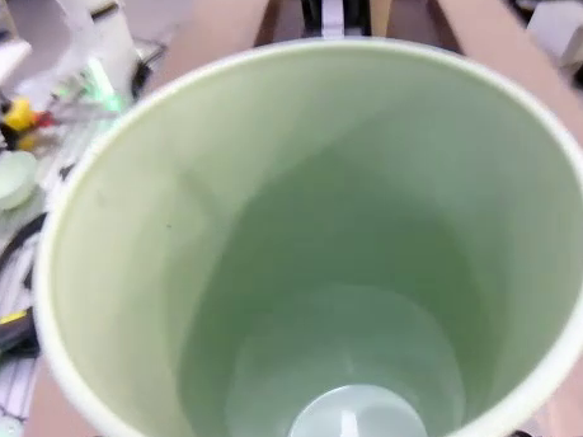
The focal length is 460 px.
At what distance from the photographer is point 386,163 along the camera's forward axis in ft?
0.41

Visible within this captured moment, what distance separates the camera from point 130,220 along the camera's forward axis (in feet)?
0.35

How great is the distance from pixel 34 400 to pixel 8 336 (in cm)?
21.2

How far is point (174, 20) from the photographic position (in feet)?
9.13

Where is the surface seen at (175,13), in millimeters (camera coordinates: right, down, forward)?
(-806, -1389, 2868)

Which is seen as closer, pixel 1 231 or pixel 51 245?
pixel 51 245

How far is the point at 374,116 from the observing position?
11.8cm

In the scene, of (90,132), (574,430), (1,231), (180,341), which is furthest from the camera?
(90,132)

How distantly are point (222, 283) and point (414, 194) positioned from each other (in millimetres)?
64

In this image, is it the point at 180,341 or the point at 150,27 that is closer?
the point at 180,341

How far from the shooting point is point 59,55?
2.70m

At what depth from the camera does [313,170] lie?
0.433 feet

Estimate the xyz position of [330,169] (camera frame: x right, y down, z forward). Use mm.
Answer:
(11, -14, 131)

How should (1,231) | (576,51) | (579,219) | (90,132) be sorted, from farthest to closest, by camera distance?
(576,51), (90,132), (1,231), (579,219)

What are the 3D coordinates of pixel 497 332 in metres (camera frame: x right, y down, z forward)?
(0.054, 0.030, 0.110)

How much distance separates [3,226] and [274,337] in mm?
695

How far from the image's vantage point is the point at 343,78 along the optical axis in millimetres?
116

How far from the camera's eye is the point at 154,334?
0.11 meters

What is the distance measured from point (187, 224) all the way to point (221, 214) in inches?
0.45

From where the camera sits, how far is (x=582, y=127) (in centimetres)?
48.9

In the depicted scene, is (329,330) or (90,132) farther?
(90,132)

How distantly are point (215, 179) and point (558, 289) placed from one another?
90 millimetres

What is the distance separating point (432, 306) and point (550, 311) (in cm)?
7.1
